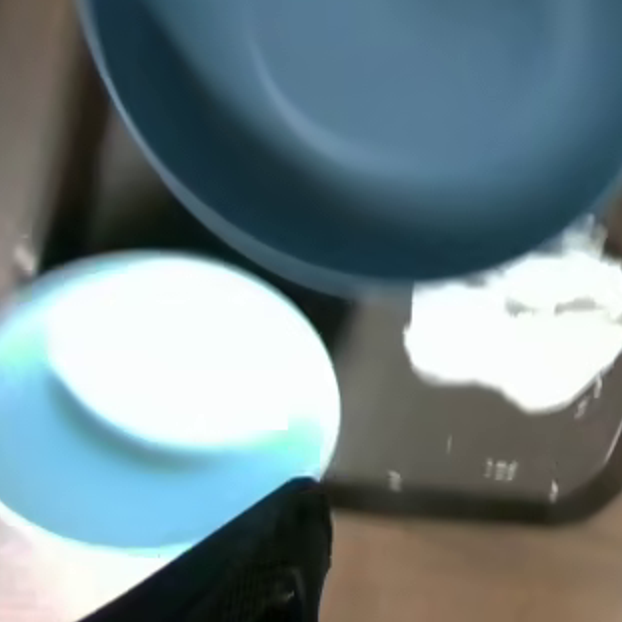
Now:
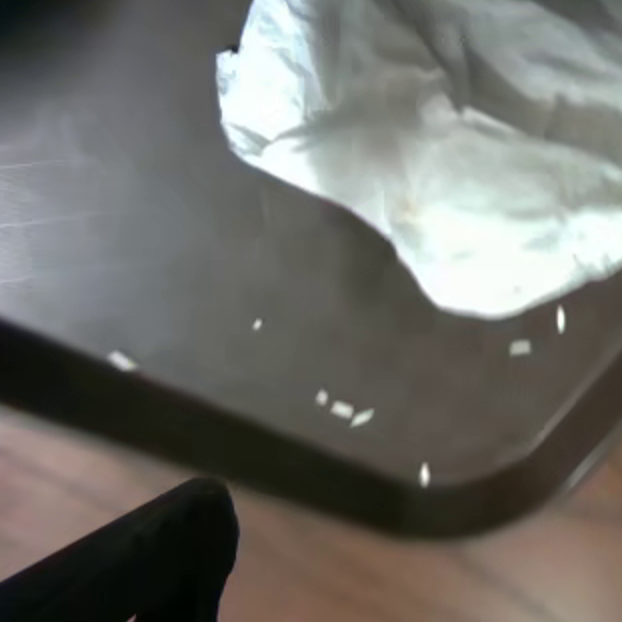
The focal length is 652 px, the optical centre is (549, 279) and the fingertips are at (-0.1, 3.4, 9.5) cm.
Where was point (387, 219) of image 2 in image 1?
[495, 378]
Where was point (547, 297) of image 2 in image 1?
[582, 387]
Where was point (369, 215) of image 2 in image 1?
[487, 379]
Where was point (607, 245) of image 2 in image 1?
[606, 353]
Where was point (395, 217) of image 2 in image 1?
[498, 376]
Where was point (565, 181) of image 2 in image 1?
[573, 326]
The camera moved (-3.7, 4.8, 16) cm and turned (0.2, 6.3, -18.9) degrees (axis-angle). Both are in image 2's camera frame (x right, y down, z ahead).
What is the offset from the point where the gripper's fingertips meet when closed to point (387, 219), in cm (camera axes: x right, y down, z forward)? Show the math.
Match in image 1: (495, 378)
Lens distortion: small
With the camera's turn undone = (495, 378) rotated by (-0.2, -6.3, 18.9) degrees = (393, 347)
Parallax in y = 347 - 219 = 128 px
Pixels from centre = 347 - 279 = 68 px
Depth = (focal length · move down - pixels from centre · move ahead) / parallax = (652 · 4.8 - 68 · 16) / 128 = (3129.6 - 1088) / 128 = 2041.6 / 128 = 15.9 cm
Right of the camera = (x - centre x) · depth / focal length = (387 - 549) · 15.9 / 652 = -4.0 cm
Down from the camera = (y - centre y) · depth / focal length = (219 - 279) · 15.9 / 652 = -1.5 cm
From the fingertips = (right, down, depth) - fingertips = (-4.0, -1.5, 15.9) - (-0.1, 3.4, 9.5) = (-3.9, -4.9, 6.4) cm
Would closing now pinch that exact spot? no
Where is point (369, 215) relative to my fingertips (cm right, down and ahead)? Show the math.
Match in image 1: (487, 379)
Lens distortion: small
With the camera's turn undone = (487, 379) rotated by (-0.2, -6.3, 18.9) degrees = (385, 345)
Parallax in y = 345 - 215 = 130 px
Pixels from centre = 345 - 279 = 66 px
Depth = (focal length · move down - pixels from centre · move ahead) / parallax = (652 · 4.8 - 66 · 16) / 130 = (3129.6 - 1056) / 130 = 2073.6 / 130 = 16.0 cm
Right of the camera = (x - centre x) · depth / focal length = (369 - 549) · 16.0 / 652 = -4.4 cm
Down from the camera = (y - centre y) · depth / focal length = (215 - 279) · 16.0 / 652 = -1.6 cm
From the fingertips = (right, down, depth) - fingertips = (-4.4, -1.6, 16.0) - (-0.1, 3.4, 9.5) = (-4.3, -5.0, 6.5) cm
Would closing now pinch that exact spot? no
